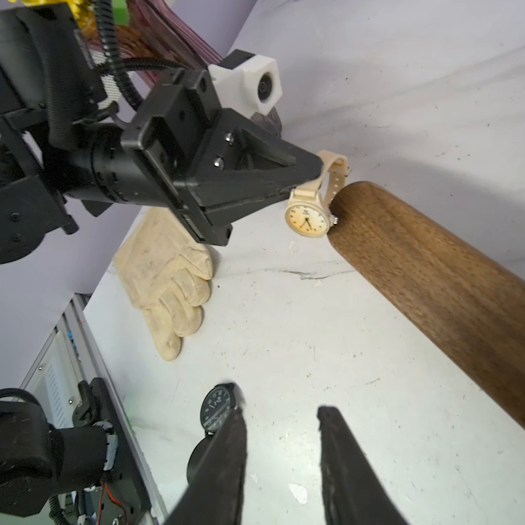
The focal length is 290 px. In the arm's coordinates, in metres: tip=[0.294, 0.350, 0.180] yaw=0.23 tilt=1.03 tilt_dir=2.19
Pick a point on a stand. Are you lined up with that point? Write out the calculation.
Stand: pixel (478, 309)
Spot straight below the gripper: (396, 417)
Gap right in the image ≈ 0.065 m
Gap up in the image ≈ 0.045 m
Image right, in the arm's axes = (cos(yaw), sin(yaw)) = (cos(0.23), sin(0.23)) = (0.974, 0.228)
Image up, in the arm's axes = (-sin(yaw), cos(yaw)) = (-0.228, 0.974)
Move = gap right × image right + gap up × image up = 0.065 × (0.974, 0.228) + 0.045 × (-0.228, 0.974) = (0.053, 0.059) m
Goal = tip + move = (0.294, 0.350) + (0.053, 0.059) = (0.347, 0.409) m
Distance to move = √(0.053² + 0.059²) = 0.079 m
Lined up (within 0.02 m)? 0.079 ≥ 0.02, so no
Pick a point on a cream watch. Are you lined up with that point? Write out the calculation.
Cream watch: pixel (308, 220)
Spot straight below the gripper: (396, 417)
Gap right in the image ≈ -0.014 m
Gap up in the image ≈ 0.106 m
Image right, in the arm's axes = (cos(yaw), sin(yaw)) = (cos(0.23), sin(0.23)) = (0.974, 0.228)
Image up, in the arm's axes = (-sin(yaw), cos(yaw)) = (-0.228, 0.974)
Move = gap right × image right + gap up × image up = -0.014 × (0.974, 0.228) + 0.106 × (-0.228, 0.974) = (-0.038, 0.100) m
Goal = tip + move = (0.294, 0.350) + (-0.038, 0.100) = (0.256, 0.450) m
Distance to move = √((-0.038)² + 0.100²) = 0.107 m
Lined up (within 0.02 m)? 0.107 ≥ 0.02, so no
